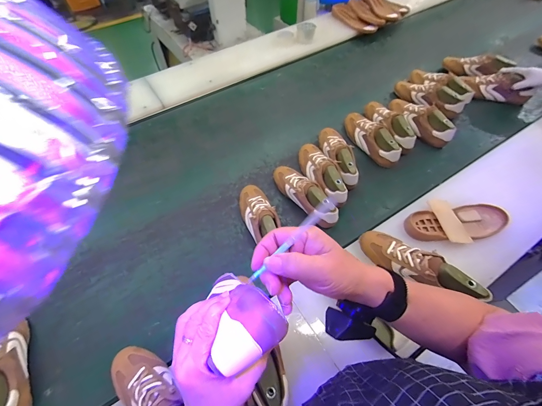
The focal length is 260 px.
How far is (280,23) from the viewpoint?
179.4 cm

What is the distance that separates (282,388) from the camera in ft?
1.57

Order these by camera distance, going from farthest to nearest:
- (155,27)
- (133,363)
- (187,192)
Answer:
(155,27)
(187,192)
(133,363)

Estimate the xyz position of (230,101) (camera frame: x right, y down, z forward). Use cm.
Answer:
(-18.1, -45.2, 113.7)

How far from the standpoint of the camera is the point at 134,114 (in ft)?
3.27

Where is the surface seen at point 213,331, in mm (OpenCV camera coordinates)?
(-59, 131, 269)

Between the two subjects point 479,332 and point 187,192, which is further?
point 187,192

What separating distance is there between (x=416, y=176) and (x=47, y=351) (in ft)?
3.75

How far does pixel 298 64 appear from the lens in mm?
1265

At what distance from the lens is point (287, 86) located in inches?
46.32

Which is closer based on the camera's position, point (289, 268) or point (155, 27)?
point (289, 268)

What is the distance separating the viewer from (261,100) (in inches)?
44.62

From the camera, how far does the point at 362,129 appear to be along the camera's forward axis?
37.10 inches

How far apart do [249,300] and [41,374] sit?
0.65 m

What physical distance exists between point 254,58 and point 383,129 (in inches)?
30.30

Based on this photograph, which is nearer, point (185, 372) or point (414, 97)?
point (185, 372)

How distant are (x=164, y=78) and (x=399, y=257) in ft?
3.73

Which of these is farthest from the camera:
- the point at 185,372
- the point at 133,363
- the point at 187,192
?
the point at 187,192

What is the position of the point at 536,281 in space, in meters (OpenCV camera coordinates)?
(0.719, 0.211, 0.761)

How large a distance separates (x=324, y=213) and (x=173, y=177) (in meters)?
0.51

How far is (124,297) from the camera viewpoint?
2.155 ft

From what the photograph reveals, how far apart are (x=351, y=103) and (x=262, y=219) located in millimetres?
788

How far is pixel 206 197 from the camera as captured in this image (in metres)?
0.84
